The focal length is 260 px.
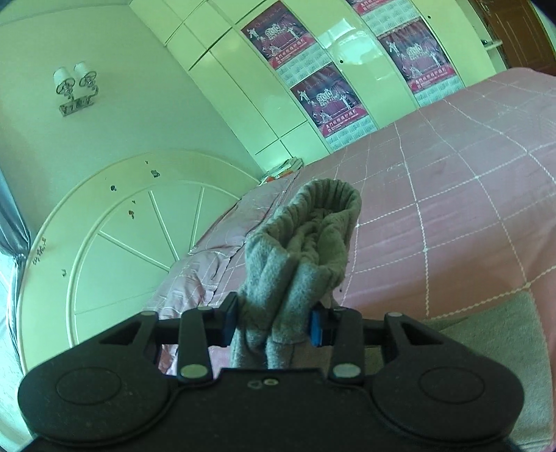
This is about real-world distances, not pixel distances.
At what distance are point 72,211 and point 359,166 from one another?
47.48 inches

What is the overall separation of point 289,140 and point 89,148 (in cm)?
140.5

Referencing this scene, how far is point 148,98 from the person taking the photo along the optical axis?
4.667 feet

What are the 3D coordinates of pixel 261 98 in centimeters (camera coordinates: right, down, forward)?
(-8.9, -104.3, 176.9)

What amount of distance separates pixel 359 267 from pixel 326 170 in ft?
2.46

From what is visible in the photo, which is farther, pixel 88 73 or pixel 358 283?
pixel 88 73

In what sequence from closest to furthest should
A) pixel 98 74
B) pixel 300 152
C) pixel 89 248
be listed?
pixel 89 248, pixel 98 74, pixel 300 152

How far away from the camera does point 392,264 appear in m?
0.41

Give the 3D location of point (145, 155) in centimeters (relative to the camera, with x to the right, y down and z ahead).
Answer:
(-70.5, -45.2, 127.7)

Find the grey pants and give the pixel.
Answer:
[309,243]

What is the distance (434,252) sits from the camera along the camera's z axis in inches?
14.25

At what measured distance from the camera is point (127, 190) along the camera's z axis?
3.742 feet

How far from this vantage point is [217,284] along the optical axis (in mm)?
840

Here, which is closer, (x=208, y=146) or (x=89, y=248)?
(x=89, y=248)

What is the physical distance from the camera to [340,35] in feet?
4.28

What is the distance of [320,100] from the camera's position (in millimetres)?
1645

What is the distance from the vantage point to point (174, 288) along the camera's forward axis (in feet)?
2.90

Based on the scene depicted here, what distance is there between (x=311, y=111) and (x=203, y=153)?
819 mm
